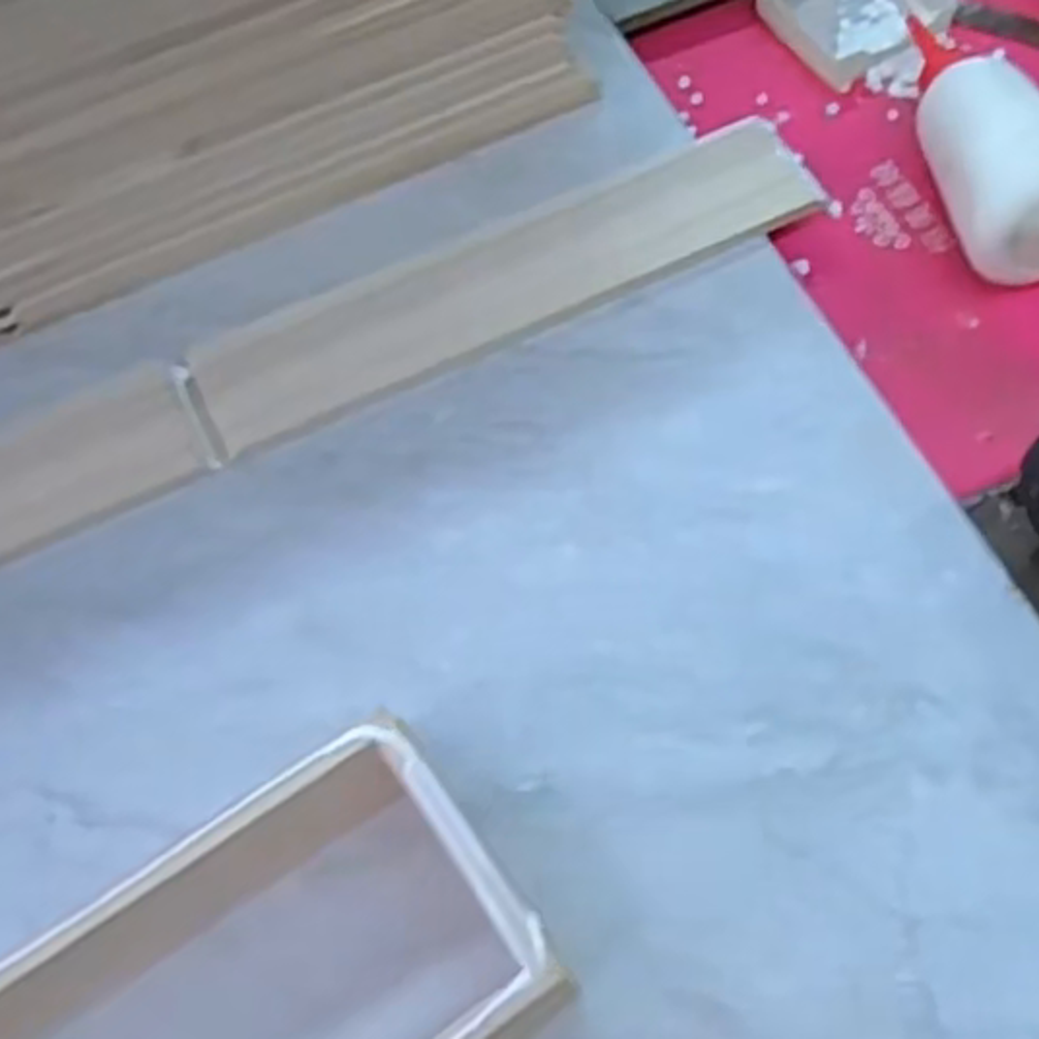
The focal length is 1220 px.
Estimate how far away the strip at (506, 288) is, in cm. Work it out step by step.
Edge pixels: (202, 408), (798, 156)
Physical size ≈ 27.9 cm
Size in pixels = √((798 − 202)² + (408 − 156)²) = 647 px
Depth = focal length × physical size ÷ size in pixels = 1220 × 27.9 ÷ 647 = 52.6 cm
